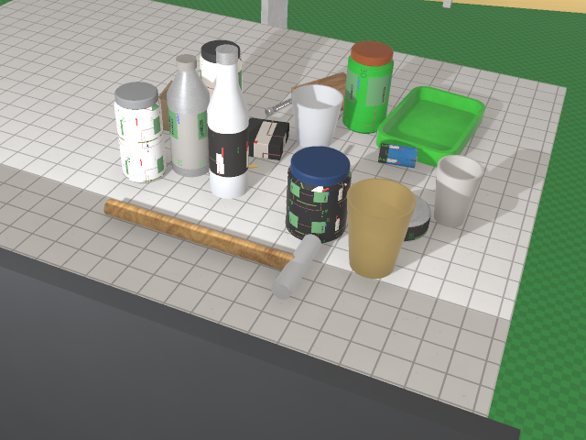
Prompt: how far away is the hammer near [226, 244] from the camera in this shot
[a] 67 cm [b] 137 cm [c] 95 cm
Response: [c]

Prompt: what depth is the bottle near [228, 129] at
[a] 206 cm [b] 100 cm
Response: [b]

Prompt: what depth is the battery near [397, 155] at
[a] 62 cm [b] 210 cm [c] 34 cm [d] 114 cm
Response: [d]

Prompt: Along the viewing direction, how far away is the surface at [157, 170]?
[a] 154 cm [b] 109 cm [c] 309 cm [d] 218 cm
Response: [b]

